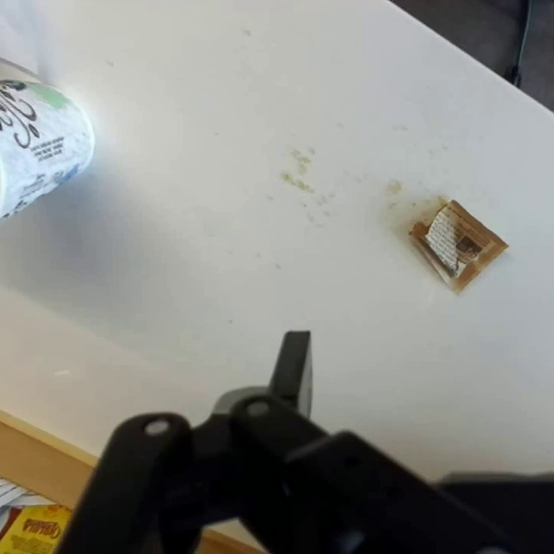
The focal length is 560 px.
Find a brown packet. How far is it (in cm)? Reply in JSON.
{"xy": [456, 241], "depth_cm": 36.6}
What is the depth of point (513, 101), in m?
0.334
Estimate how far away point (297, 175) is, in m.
0.362
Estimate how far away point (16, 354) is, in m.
0.434
